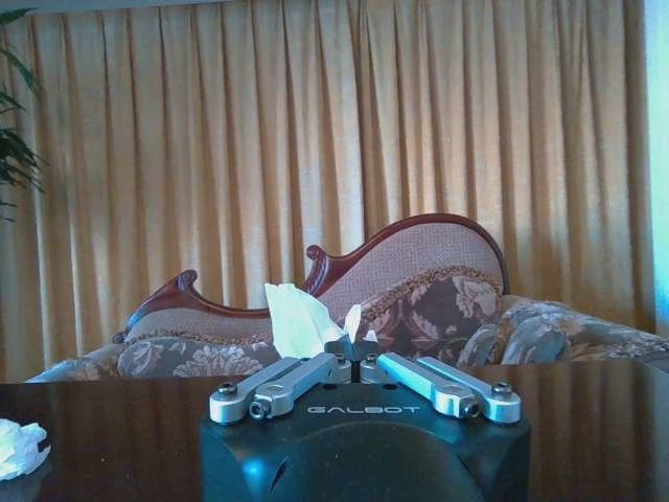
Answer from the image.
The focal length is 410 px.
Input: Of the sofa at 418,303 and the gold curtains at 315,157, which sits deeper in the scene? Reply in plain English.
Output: It's the gold curtains.
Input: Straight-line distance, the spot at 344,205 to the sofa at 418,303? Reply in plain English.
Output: Best guess: 94 cm.
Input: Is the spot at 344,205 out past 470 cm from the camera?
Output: no
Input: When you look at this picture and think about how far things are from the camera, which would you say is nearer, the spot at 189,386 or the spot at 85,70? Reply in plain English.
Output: The spot at 189,386, I think.
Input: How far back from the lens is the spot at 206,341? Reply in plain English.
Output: The spot at 206,341 sits about 157 cm away.
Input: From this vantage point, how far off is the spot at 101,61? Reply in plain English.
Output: The camera is 230 cm from the spot at 101,61.
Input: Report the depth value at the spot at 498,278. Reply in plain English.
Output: 170 cm or so.
